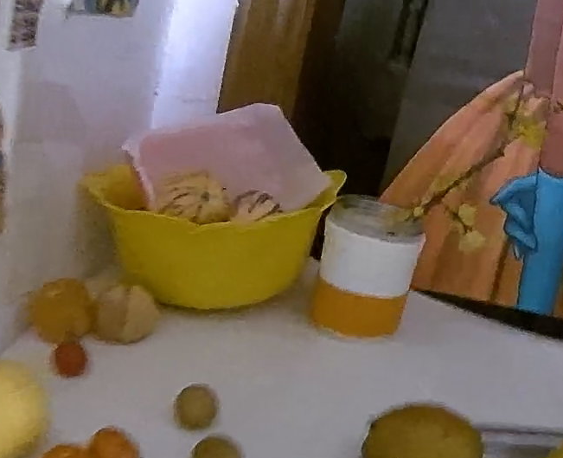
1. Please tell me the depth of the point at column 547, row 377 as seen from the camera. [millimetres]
The point at column 547, row 377 lies at roughly 513 millimetres from the camera.
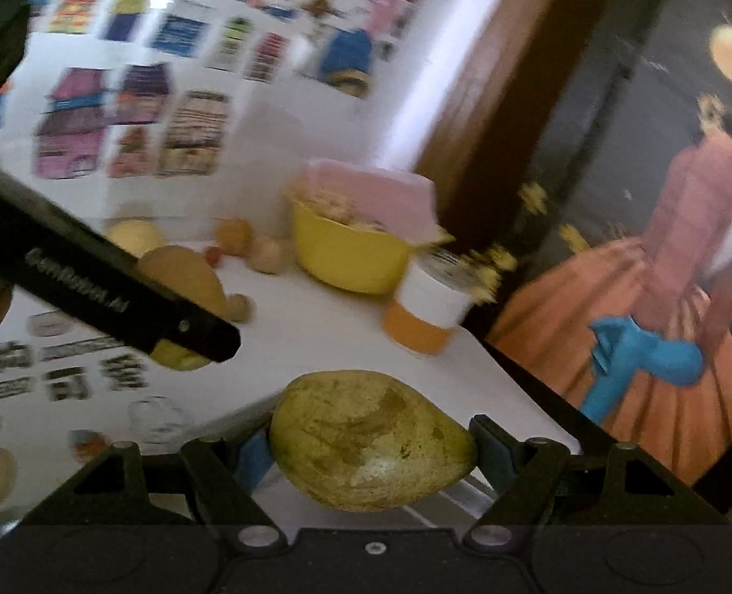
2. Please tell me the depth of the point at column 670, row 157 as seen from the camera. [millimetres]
The point at column 670, row 157 lies at roughly 528 millimetres from the camera.
